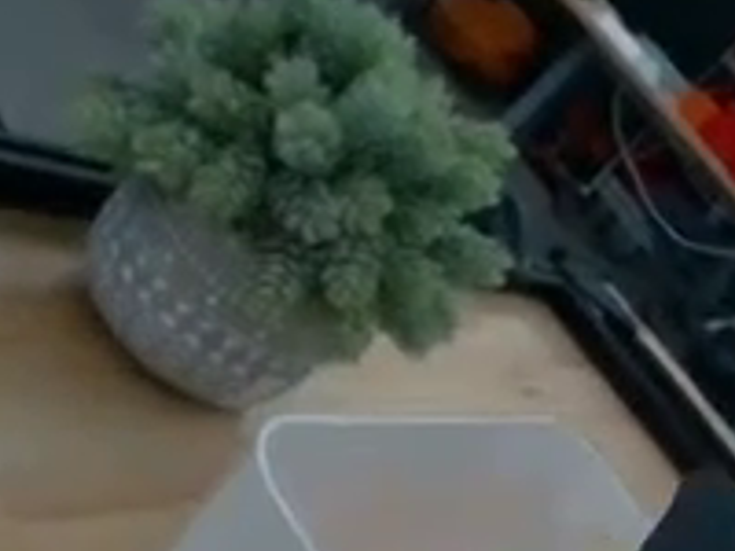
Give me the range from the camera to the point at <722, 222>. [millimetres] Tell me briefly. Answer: From the lens, the point at <722, 222> is about 3541mm away.
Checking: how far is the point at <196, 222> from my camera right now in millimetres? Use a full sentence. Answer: Looking through the camera, the point at <196, 222> is about 400mm away.
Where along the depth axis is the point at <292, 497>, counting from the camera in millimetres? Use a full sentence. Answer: Seen from the camera, the point at <292, 497> lies at a depth of 339mm.
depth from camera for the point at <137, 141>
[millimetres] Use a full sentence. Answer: The distance from the camera to the point at <137, 141> is 377mm.
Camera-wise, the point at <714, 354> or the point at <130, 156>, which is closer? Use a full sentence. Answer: Checking the point at <714, 354> against the point at <130, 156>, the one with less depth is the point at <130, 156>.
